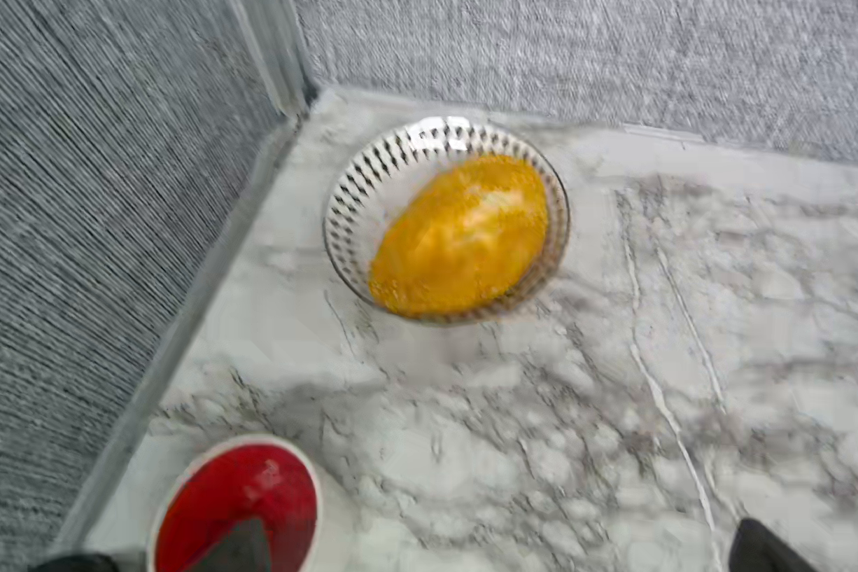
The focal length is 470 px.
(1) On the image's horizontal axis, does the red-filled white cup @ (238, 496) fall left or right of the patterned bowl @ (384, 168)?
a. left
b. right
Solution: a.
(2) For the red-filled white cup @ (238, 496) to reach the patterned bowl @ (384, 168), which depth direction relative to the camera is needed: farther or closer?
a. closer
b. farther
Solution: b.
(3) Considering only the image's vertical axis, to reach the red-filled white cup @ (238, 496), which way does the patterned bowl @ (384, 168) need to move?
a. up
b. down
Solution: b.
